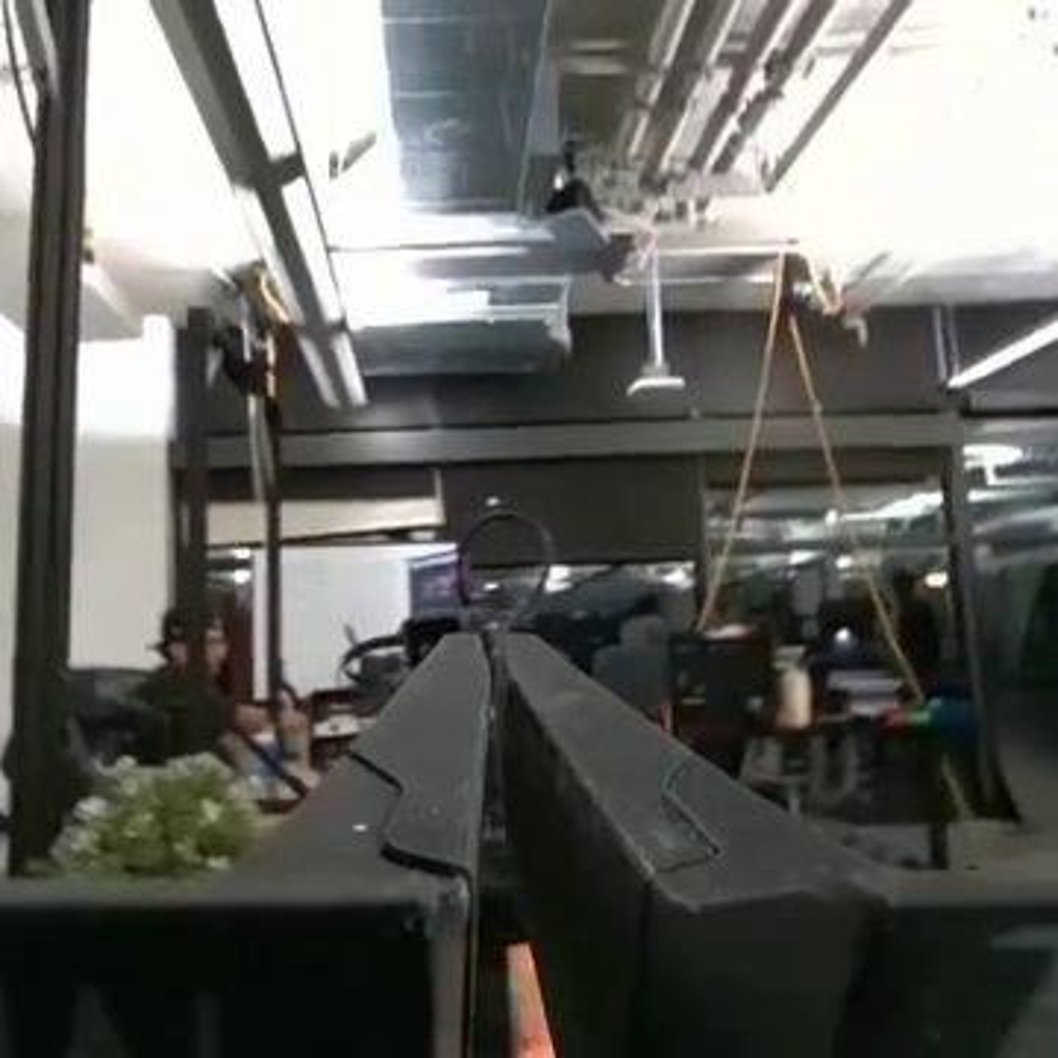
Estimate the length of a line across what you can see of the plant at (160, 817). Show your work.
Real size ≈ 12.8 cm
Endpoints: (69, 817), (263, 817)
Size in the image = 263 - 69 = 194 px
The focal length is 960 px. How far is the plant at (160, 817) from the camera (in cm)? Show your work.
Depth = focal length × real size / size in the image = 960 × 12.8 / 194 = 63.3 cm
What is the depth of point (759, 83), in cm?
293.0
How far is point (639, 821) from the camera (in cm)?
6.5
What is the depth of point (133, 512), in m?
3.966
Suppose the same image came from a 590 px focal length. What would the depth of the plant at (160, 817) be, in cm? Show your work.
Depth = focal length × real size / size in the image = 590 × 12.8 / 194 = 38.9 cm
